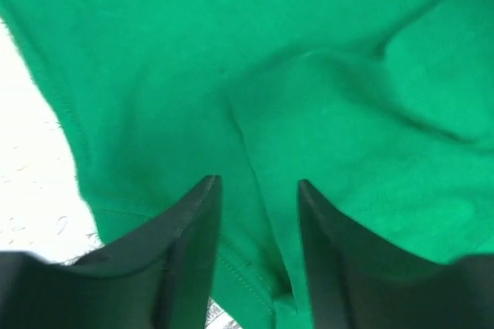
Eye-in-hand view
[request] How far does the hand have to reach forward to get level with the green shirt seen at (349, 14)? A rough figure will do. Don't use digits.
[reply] Seventy-seven millimetres.
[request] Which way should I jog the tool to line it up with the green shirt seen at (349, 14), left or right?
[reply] Right.
